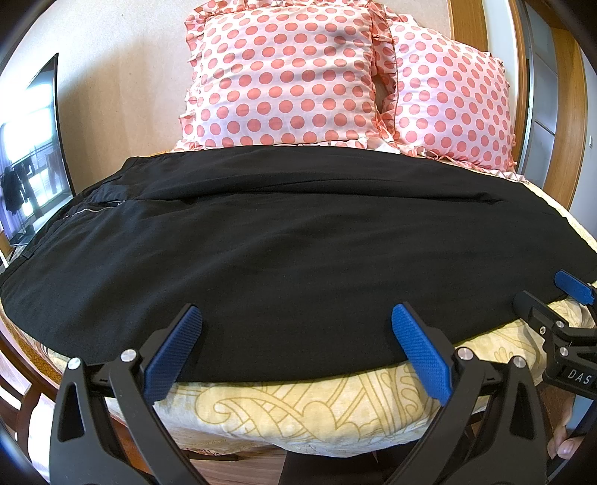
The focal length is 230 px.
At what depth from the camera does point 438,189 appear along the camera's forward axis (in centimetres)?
23.0

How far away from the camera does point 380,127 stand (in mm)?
419

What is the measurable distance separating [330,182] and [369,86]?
352 mm

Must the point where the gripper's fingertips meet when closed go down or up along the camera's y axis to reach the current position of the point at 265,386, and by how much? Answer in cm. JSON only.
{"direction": "down", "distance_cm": 2.5}

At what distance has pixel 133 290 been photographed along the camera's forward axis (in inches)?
4.40

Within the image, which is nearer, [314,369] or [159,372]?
[159,372]

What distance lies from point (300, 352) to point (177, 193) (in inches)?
8.02

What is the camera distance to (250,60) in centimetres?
35.7

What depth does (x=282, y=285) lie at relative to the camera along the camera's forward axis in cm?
12.6

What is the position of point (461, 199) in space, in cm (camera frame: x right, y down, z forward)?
(19.9, -5.5, 22.4)

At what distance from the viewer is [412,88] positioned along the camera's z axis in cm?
38.1

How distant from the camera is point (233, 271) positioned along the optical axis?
0.426ft

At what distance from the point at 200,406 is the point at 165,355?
0.03 metres

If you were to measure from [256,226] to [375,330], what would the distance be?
116mm

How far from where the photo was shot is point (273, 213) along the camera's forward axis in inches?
7.57

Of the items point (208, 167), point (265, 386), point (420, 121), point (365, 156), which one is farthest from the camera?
point (420, 121)

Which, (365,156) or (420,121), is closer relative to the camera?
(365,156)

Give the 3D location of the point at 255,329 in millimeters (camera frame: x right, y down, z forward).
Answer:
(-20, 40, 102)

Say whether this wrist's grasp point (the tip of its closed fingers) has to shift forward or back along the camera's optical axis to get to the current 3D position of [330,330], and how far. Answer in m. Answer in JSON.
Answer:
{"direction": "back", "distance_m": 0.028}

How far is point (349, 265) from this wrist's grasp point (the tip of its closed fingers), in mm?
39

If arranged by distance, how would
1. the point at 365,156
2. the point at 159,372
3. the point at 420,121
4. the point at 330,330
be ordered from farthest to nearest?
the point at 420,121, the point at 365,156, the point at 330,330, the point at 159,372

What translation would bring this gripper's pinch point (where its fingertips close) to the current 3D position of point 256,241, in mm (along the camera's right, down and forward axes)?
(-28, -37, 22)

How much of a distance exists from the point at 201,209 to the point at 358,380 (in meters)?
0.18

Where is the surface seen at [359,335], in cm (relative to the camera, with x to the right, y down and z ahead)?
(2.9, 4.3, 9.9)

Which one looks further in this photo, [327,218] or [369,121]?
[369,121]

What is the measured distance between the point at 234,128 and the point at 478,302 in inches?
18.65

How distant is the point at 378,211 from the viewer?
197mm
